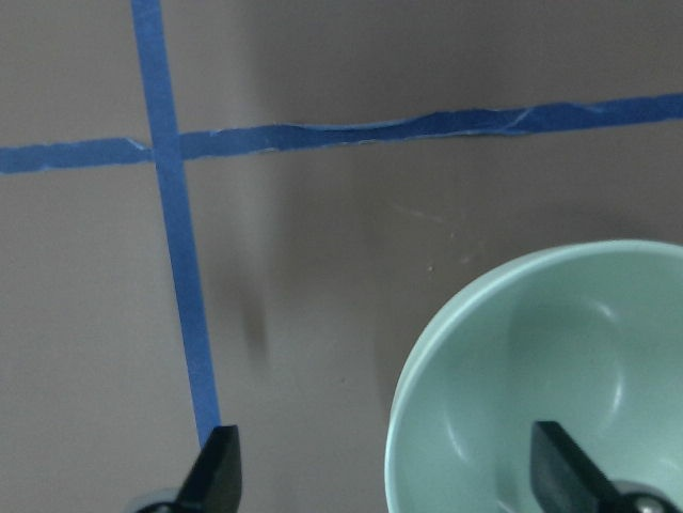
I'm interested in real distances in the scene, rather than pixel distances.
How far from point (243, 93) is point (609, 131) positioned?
13.8 centimetres

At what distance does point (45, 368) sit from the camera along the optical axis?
0.193 metres

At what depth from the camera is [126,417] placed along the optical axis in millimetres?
198

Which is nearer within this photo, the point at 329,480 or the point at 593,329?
the point at 593,329

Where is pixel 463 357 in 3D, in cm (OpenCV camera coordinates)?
(4.4, 3.6, 18.2)

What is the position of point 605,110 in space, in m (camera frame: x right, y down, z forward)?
(0.098, -0.056, 0.186)

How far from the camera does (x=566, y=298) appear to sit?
7.05 inches

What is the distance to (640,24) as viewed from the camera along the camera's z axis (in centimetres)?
18.1

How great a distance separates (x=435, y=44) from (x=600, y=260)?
0.309 ft

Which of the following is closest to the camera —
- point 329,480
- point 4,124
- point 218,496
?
point 218,496

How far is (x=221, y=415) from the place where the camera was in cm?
19.9

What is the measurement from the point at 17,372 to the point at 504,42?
0.732ft

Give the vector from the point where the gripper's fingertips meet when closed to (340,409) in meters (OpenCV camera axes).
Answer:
(-0.014, 0.004, 0.041)

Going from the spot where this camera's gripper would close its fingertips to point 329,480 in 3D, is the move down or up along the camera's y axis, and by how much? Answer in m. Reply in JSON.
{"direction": "down", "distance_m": 0.035}

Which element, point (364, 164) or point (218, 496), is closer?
point (218, 496)

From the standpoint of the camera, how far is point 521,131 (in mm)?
186

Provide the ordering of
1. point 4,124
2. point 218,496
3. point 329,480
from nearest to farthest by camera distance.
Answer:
point 218,496
point 4,124
point 329,480

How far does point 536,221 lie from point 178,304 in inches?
5.58

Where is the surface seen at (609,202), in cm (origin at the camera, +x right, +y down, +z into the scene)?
(10.3, -2.2, 19.2)

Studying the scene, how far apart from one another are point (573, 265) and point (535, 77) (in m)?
0.072

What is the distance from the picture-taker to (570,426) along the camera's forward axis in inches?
7.63

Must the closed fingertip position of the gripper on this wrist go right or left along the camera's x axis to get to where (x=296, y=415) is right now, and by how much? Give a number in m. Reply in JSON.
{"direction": "left", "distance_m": 0.032}

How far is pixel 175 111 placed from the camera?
0.586 feet

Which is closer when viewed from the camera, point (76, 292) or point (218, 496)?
point (218, 496)

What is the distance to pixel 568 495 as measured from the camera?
0.395ft

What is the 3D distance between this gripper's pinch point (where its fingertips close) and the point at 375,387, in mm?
40

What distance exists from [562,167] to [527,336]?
6.5cm
